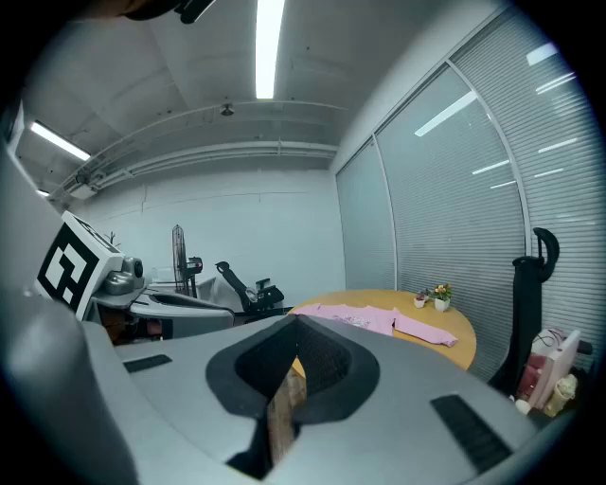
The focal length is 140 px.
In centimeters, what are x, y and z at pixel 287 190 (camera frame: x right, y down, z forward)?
(-21.1, -95.8, 246.0)

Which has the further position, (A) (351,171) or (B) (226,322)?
(A) (351,171)

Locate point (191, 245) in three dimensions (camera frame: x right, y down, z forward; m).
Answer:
(-1.871, 0.024, 2.155)

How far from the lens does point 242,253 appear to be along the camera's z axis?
90.60 inches

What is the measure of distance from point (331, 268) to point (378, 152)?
1837mm

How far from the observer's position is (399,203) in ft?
3.899

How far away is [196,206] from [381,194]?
285.2cm

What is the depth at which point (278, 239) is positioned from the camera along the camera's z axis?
2.382 meters

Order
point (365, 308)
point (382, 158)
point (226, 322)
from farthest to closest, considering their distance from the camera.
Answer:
1. point (382, 158)
2. point (365, 308)
3. point (226, 322)

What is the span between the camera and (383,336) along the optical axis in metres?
0.069

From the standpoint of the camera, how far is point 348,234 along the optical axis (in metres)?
2.165

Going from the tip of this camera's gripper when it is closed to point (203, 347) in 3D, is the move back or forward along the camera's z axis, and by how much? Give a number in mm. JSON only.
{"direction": "back", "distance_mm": 54}

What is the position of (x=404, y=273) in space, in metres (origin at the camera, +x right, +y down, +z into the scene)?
(1.015, 0.278, 1.180)

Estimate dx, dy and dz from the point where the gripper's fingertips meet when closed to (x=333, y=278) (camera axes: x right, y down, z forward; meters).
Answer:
(0.608, 0.532, 2.305)

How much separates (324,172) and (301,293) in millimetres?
2280

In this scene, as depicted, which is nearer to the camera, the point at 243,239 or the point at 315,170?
the point at 243,239

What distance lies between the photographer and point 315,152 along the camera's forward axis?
2.214 metres

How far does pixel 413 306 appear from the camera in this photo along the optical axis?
2.257 ft

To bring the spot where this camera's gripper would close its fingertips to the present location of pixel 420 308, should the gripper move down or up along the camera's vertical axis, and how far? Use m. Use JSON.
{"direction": "down", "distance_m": 0.318}

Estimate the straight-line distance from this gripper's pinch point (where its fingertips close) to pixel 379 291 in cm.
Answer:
119.5

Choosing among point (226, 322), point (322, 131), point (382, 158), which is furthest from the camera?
point (322, 131)

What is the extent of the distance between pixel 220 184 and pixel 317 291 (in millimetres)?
2583

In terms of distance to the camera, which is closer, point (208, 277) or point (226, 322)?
point (226, 322)

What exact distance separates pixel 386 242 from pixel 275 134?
2.563 metres

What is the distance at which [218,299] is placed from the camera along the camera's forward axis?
219.5cm

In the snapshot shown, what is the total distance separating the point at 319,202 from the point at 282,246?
3.380 ft

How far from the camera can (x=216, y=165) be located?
2.280m
